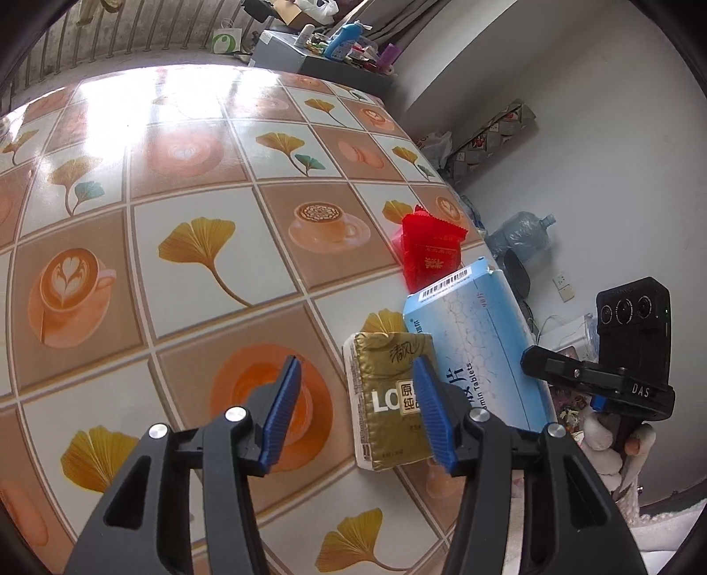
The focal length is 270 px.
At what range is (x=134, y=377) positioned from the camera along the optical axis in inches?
3.82

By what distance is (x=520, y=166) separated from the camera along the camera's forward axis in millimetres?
1292

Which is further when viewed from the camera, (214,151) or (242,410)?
(214,151)

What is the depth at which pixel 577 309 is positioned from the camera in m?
1.30

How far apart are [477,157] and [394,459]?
171.6 cm

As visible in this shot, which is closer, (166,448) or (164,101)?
(166,448)

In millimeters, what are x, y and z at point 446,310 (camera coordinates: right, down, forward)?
(64, 9, 180)

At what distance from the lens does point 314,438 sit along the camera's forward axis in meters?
0.13

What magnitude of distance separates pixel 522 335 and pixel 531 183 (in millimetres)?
1649

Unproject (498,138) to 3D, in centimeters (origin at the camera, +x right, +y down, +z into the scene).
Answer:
(84.3, -92.2, 121.8)

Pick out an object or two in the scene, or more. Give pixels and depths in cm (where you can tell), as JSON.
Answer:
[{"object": "paper bag", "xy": [224, 41]}, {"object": "tiled table", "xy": [198, 176], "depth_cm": 16.4}, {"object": "water jug", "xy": [521, 230]}, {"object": "red snack wrapper", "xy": [431, 256], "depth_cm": 22.8}, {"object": "gold tissue pack", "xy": [389, 398], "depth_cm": 13.6}, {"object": "cluttered low cabinet", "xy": [327, 49]}]

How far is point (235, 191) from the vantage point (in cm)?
17.6

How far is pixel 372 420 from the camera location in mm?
130

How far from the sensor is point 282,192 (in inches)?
7.85

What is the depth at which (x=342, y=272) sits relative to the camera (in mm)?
194

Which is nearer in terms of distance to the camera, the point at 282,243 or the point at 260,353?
the point at 260,353

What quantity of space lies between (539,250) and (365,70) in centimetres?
127.0

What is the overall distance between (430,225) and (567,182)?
1600 millimetres
